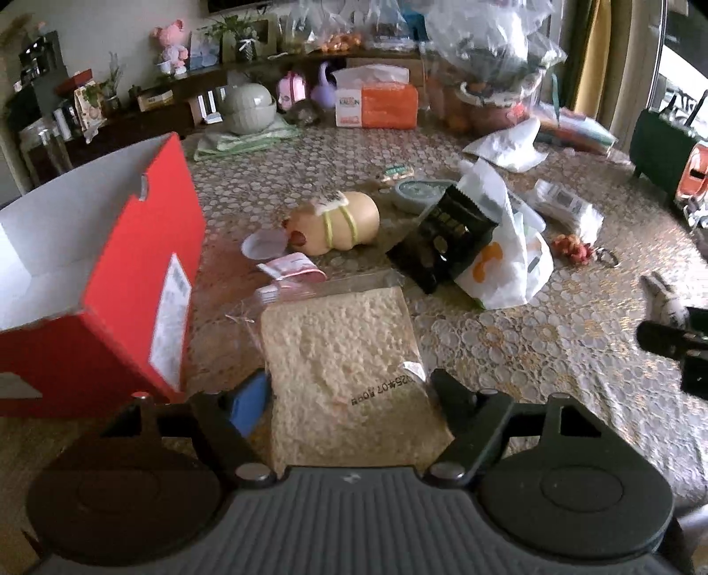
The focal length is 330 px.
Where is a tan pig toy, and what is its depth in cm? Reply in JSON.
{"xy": [336, 221], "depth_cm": 25.0}
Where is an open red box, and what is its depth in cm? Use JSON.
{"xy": [111, 283], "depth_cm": 12.8}
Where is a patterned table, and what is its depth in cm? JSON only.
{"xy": [531, 345], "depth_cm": 21.0}
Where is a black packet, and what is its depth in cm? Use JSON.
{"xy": [443, 239], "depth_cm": 24.2}
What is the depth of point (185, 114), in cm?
146.5
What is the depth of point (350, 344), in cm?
15.0
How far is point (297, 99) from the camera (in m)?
1.446
